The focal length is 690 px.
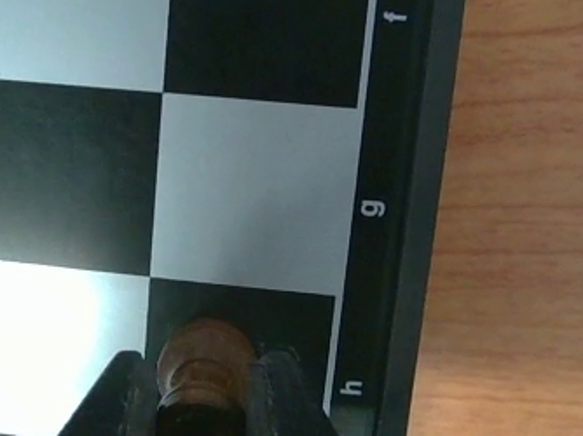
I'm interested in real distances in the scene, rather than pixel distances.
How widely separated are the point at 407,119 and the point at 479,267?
0.127ft

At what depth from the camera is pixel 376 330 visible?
12.2 cm

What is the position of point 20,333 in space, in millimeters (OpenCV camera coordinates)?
(-48, 21, 119)

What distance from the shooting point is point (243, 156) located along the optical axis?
11.3cm

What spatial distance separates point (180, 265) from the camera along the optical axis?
11.7 centimetres

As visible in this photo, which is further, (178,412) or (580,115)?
(580,115)

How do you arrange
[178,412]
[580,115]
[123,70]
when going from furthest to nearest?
1. [580,115]
2. [123,70]
3. [178,412]

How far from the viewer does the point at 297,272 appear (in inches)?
4.66

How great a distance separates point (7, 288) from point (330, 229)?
0.188 feet

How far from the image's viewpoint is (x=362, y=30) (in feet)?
0.359

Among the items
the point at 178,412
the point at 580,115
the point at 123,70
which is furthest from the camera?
the point at 580,115

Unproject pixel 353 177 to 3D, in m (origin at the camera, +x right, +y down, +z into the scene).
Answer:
(0.010, -0.007, 0.115)

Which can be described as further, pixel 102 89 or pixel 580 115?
pixel 580 115

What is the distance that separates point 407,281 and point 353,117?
2.9 cm

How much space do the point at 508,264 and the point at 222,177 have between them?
0.060 meters

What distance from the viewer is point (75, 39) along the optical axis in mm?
107

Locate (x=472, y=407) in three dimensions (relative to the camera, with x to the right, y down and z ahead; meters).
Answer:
(0.035, 0.037, 0.144)

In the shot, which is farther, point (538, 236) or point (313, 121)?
point (538, 236)

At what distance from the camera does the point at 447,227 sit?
0.444 feet

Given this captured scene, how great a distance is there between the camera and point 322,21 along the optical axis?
10.9 cm

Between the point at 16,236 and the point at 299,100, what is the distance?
5.4 centimetres

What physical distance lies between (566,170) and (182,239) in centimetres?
7.3

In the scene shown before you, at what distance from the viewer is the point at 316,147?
0.372ft
